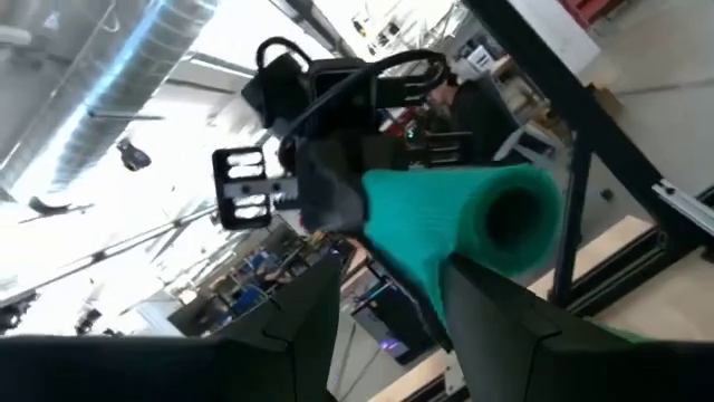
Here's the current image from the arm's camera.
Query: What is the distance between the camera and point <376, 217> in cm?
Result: Somewhere near 16 cm.
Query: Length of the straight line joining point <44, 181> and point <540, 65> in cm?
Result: ~356 cm
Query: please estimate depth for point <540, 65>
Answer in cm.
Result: Depth: 48 cm.
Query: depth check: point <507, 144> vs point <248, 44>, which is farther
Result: Point <248, 44>.
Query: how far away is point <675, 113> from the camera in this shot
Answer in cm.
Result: 243 cm.
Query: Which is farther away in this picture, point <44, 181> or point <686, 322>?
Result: Looks like point <44, 181>.
